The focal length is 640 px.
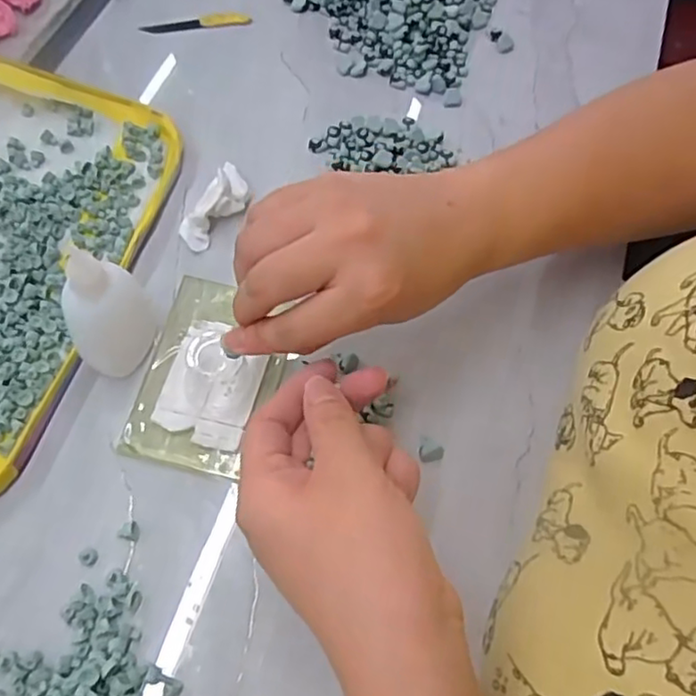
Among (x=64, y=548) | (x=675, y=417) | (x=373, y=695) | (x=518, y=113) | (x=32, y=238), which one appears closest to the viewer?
(x=373, y=695)

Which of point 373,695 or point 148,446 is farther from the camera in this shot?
point 148,446

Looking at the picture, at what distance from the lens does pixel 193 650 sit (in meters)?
0.286

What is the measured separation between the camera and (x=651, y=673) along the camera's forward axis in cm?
19.6

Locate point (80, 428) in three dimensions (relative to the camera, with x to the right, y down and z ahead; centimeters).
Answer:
(-13.9, 4.1, 32.4)

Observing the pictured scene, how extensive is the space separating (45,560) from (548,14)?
0.505 m

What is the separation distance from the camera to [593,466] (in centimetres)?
25.6

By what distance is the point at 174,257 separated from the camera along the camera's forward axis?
0.370 meters

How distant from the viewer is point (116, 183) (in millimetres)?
385

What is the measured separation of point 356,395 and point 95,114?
10.86 inches

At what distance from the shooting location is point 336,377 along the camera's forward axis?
279mm

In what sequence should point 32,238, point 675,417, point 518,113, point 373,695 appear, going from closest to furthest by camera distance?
point 373,695
point 675,417
point 32,238
point 518,113

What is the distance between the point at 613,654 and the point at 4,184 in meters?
0.388

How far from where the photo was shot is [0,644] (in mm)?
278

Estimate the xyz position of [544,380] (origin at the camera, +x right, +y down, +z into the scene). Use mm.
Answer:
(107, 17, 357)

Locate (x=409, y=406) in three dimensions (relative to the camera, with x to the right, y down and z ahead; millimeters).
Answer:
(33, 31, 347)

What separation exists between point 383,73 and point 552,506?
1.059 feet

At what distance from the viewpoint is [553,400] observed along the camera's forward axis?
35.1cm

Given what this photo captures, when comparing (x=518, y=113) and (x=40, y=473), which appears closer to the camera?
(x=40, y=473)

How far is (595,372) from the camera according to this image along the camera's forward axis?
0.277 metres

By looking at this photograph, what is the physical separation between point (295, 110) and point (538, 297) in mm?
209

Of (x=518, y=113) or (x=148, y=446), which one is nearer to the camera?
(x=148, y=446)

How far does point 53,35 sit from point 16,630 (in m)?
0.401
